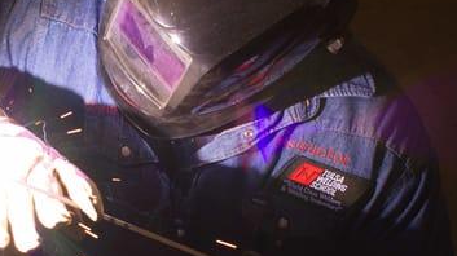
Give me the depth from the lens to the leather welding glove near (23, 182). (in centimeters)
75.2 cm.
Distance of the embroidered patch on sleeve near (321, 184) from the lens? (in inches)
35.0 in.
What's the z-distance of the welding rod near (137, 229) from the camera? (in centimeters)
80.4 cm.
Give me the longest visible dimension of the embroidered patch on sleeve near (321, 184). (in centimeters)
9.8 cm.
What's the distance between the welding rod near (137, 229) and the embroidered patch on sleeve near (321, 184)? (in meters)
0.228 m.
